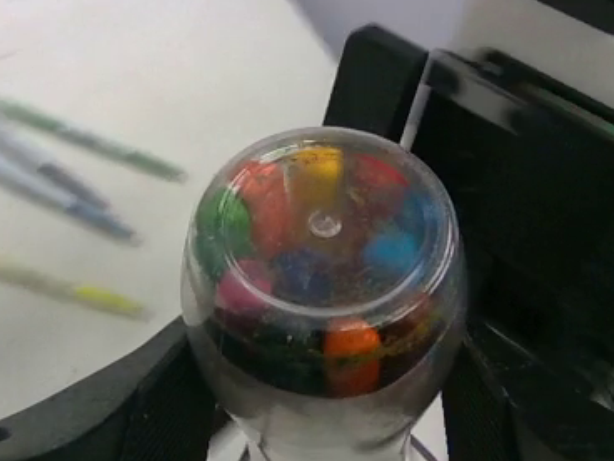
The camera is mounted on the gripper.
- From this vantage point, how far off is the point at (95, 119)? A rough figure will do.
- The point at (95, 119) sits about 17 inches away.
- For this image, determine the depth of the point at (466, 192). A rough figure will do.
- Estimated at 7 inches.
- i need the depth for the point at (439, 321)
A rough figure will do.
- Around 4 inches.
